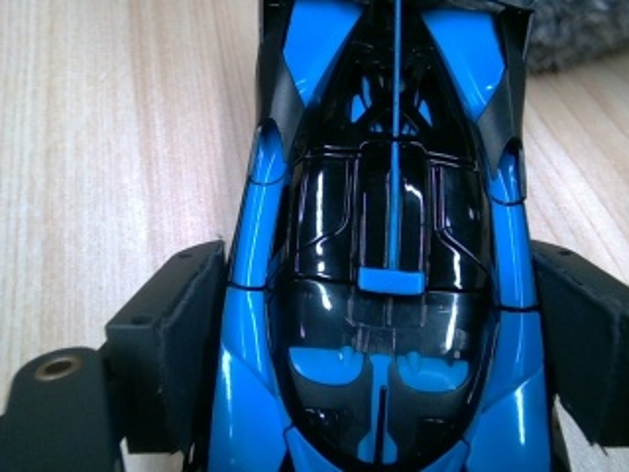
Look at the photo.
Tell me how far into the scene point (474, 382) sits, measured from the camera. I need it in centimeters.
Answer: Estimated at 7.1 cm.
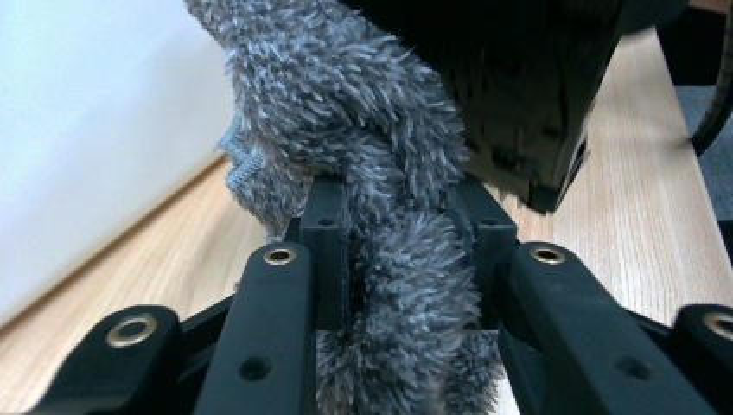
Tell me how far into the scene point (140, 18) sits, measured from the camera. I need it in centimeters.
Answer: Estimated at 18.4 cm.
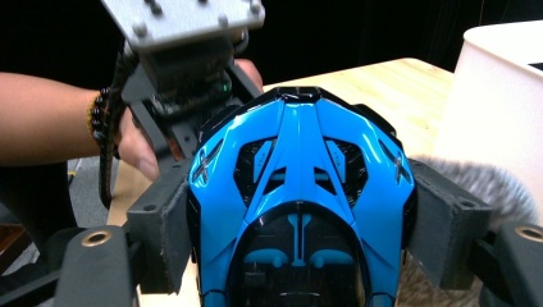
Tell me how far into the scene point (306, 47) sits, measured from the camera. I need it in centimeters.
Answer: Estimated at 121.4 cm.
